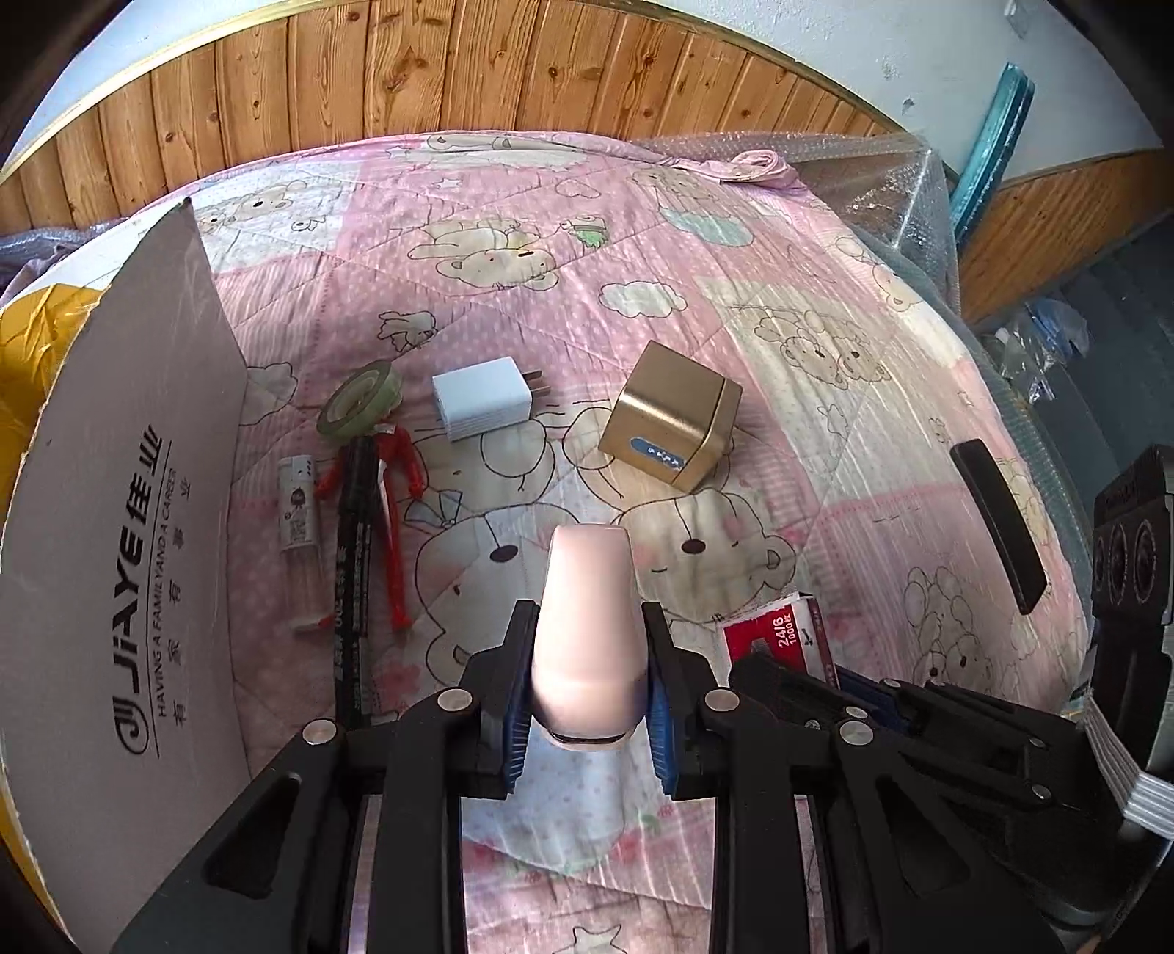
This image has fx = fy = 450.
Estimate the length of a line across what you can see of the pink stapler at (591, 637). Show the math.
Real size ≈ 2.4 cm
Edge pixels: (535, 637), (646, 637)
Size in the image = 646 - 535 = 111 px
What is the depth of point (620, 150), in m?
0.453
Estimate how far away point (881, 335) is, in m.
0.379
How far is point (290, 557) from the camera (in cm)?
16.5
